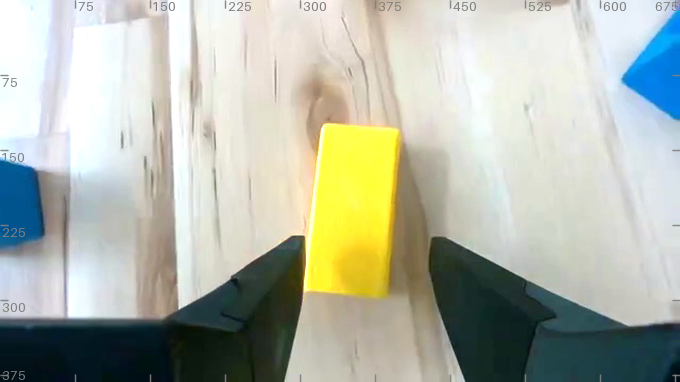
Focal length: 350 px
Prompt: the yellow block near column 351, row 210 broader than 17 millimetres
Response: yes

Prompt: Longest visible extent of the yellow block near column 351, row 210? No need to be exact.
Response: 57 millimetres

